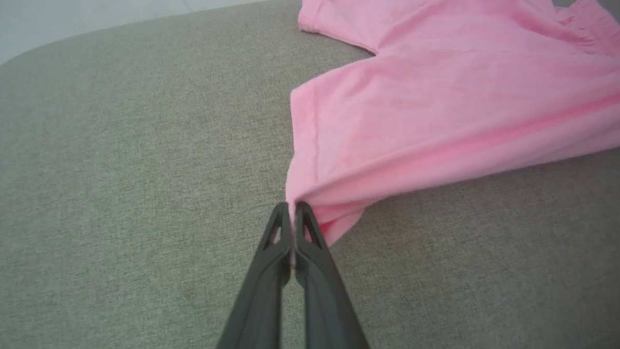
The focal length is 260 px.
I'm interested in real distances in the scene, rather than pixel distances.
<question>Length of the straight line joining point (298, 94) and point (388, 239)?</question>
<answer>Roughly 13.0 centimeters.</answer>
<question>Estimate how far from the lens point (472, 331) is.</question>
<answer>Roughly 14.3 centimeters.</answer>
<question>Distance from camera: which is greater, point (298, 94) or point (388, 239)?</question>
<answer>Point (298, 94).</answer>
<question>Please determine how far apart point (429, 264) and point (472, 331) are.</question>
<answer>Roughly 4.2 centimeters.</answer>
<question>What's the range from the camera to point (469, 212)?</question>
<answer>Roughly 17.0 centimeters.</answer>
